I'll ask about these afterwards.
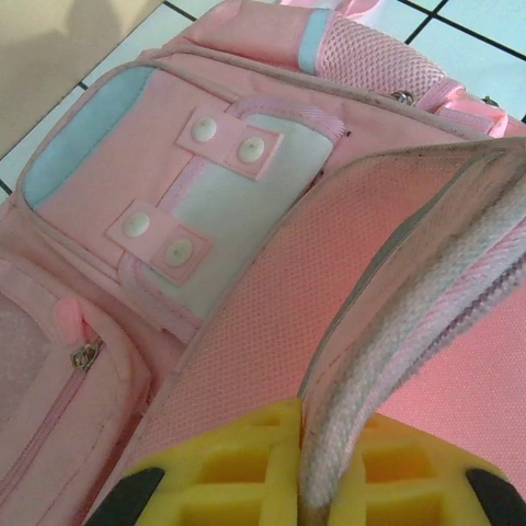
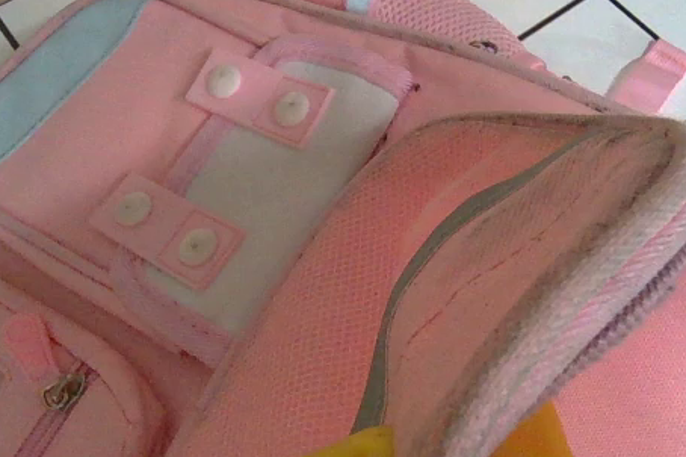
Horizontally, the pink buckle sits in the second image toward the left.
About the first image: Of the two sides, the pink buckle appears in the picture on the left.
